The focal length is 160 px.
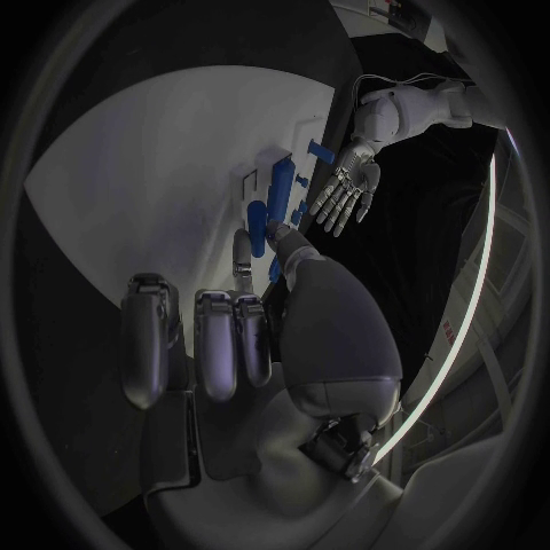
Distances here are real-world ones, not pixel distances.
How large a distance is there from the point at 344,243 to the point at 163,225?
0.893 meters

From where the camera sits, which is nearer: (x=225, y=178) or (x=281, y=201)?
(x=225, y=178)

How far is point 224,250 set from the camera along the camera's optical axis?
0.164m

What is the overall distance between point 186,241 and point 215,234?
0.112 ft

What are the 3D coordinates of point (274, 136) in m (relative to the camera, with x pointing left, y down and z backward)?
(-0.004, -0.119, -0.141)

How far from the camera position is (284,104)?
12.6 cm

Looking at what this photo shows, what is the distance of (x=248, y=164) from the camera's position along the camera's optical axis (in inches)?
4.80

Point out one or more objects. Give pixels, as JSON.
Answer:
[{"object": "similar pale strip", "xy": [486, 245]}]

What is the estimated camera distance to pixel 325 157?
0.207 meters

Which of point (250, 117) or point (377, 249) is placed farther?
point (377, 249)

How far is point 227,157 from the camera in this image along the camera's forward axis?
0.105 metres

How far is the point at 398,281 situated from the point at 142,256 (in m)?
1.055

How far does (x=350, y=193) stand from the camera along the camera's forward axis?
0.353 meters

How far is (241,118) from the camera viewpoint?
95 millimetres

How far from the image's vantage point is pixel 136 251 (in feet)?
0.235

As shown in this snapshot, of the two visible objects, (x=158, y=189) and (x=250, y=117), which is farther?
(x=250, y=117)

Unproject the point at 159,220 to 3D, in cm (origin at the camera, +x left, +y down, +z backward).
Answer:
(6.9, -2.7, -7.9)

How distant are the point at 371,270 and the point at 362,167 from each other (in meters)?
0.617
